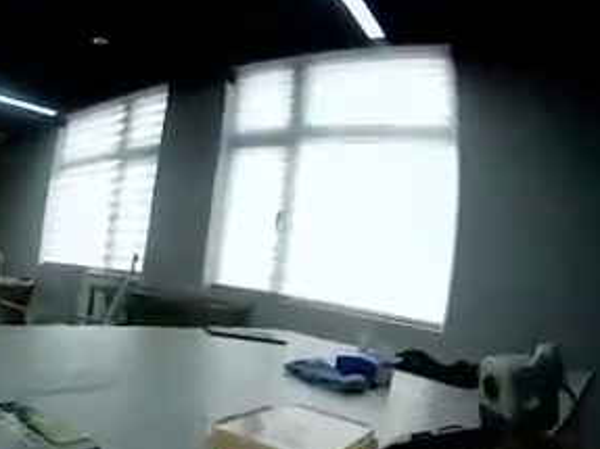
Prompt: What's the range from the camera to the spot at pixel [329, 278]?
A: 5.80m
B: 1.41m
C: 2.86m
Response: C

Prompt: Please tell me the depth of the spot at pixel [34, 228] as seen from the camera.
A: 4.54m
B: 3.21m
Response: A

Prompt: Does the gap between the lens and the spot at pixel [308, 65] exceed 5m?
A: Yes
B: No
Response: B

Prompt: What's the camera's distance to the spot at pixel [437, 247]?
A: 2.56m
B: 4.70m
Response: A

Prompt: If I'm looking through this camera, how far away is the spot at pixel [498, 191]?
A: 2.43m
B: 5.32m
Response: A

